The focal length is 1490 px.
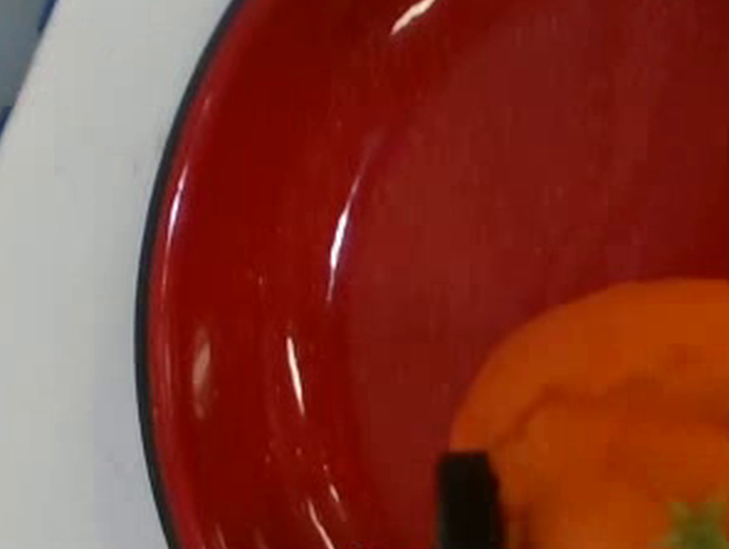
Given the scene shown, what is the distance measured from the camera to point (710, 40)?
1.029ft

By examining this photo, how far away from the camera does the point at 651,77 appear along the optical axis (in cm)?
31.7

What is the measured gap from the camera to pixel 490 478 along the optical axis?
6.76 inches

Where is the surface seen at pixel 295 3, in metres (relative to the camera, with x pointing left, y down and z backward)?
(0.015, -0.057, -0.315)

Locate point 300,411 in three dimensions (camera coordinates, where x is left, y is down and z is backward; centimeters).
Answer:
(1.4, 3.0, -33.1)

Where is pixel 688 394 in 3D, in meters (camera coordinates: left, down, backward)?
(-0.038, 0.014, -0.174)

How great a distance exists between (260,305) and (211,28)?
0.224 ft

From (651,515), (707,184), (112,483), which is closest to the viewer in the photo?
(651,515)

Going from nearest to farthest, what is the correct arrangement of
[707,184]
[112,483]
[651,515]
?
[651,515] < [707,184] < [112,483]

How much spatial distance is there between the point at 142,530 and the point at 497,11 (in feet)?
0.465

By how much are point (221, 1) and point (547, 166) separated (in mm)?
88

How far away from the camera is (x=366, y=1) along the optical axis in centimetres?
32.4

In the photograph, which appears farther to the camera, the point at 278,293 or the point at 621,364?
the point at 278,293

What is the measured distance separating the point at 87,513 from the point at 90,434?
0.71 inches

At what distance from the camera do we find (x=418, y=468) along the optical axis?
1.061ft

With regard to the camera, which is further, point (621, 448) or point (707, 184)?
point (707, 184)

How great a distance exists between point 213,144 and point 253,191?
1.6 cm

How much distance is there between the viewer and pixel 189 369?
321 mm

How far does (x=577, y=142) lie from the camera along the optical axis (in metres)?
0.320

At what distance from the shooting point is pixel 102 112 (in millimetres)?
356

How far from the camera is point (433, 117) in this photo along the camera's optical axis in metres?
0.329

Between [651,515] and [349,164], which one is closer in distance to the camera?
[651,515]
